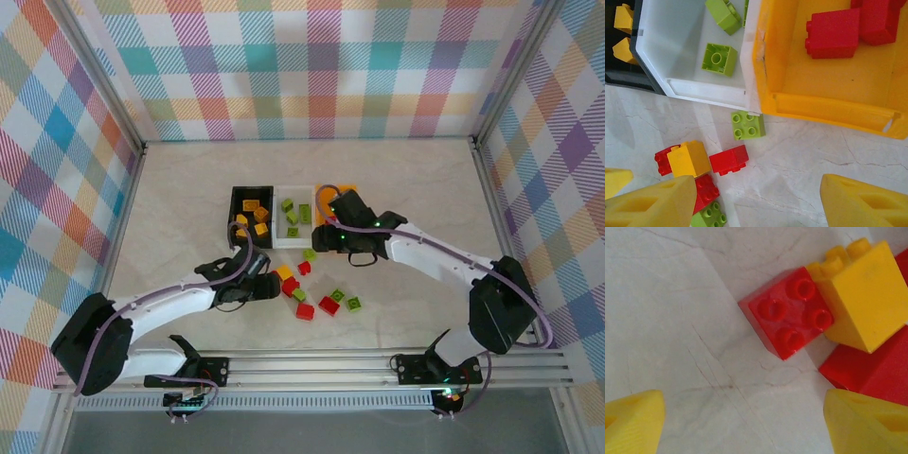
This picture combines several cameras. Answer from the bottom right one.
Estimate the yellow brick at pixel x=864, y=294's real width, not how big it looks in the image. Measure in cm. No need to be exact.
3 centimeters
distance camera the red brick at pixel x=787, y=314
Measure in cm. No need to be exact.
10 centimeters
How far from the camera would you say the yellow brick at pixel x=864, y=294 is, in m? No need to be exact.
0.10 meters
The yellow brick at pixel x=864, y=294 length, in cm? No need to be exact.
5 centimeters
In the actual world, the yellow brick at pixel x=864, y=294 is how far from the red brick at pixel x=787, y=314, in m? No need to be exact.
0.03 meters
